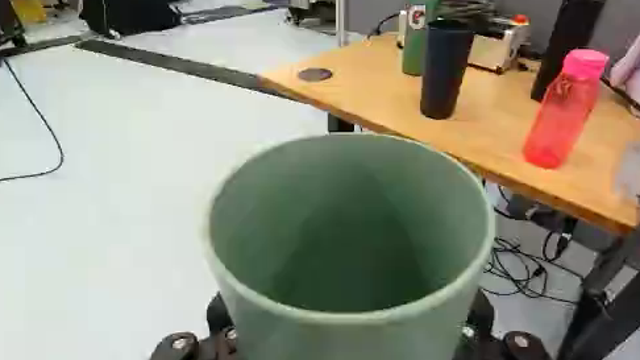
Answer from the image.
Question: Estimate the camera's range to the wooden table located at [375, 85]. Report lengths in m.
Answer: approx. 0.762 m

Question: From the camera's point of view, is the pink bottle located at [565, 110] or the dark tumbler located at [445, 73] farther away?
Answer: the dark tumbler

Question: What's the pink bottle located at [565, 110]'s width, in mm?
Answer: approx. 67 mm

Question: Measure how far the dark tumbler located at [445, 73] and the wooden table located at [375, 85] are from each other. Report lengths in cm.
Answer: approx. 23.7 cm

